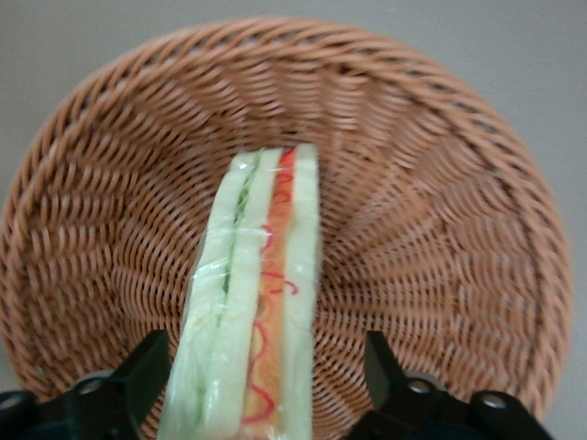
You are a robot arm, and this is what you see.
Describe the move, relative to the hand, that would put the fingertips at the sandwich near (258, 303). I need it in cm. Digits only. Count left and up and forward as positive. 0.2, 2.7, -2.6
